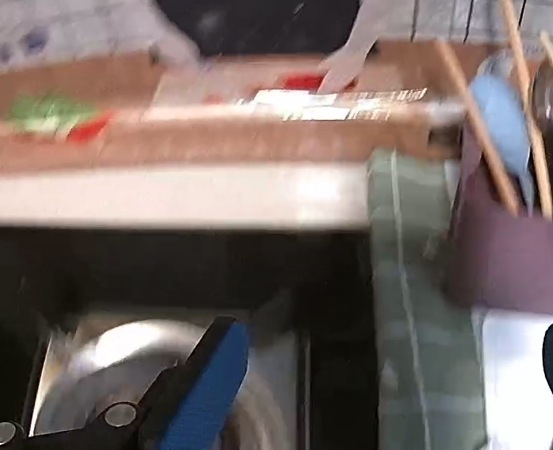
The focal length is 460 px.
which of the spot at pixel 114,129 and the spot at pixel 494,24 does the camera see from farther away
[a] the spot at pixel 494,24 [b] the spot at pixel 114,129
b
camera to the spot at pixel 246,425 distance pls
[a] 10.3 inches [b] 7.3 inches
a
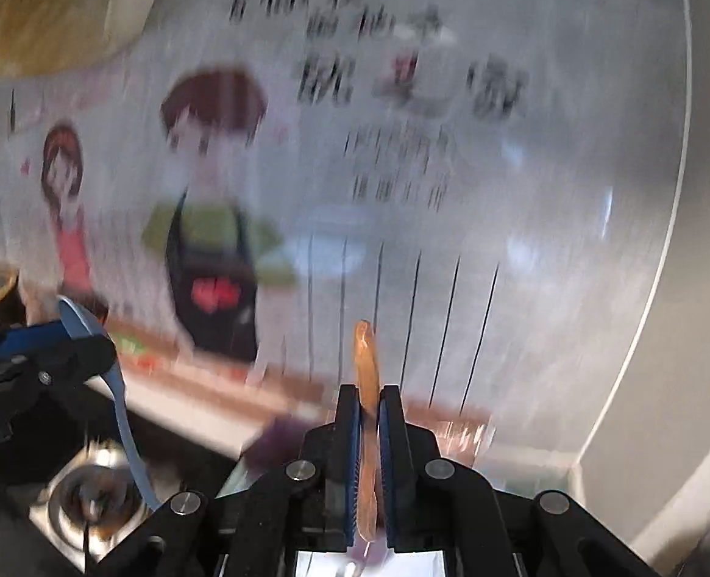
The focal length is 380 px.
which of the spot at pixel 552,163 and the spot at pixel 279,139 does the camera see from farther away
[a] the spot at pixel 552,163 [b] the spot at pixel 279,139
b
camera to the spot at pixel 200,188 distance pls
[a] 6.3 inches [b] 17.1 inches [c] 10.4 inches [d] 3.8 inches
b
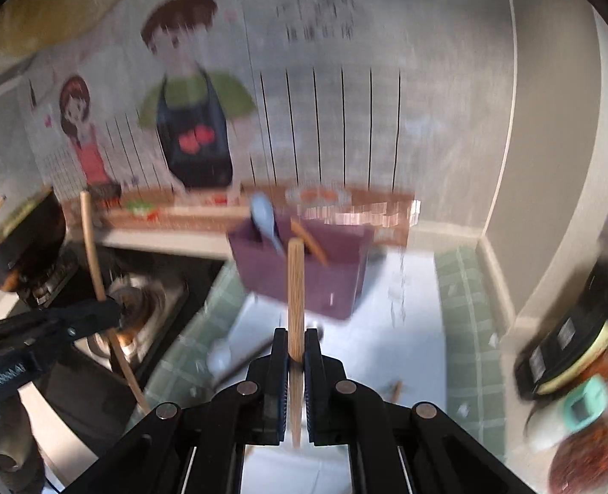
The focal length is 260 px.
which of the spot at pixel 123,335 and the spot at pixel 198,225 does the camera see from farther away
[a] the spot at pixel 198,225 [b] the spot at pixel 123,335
a
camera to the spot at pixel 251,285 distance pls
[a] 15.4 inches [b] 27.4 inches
a
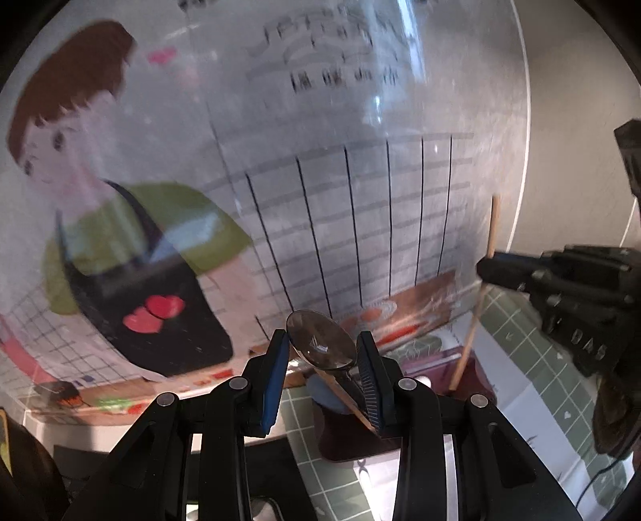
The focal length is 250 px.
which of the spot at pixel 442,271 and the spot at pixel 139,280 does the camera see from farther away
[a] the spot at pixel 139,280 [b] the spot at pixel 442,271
b
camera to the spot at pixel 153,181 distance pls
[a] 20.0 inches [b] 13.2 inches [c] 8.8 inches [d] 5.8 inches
d
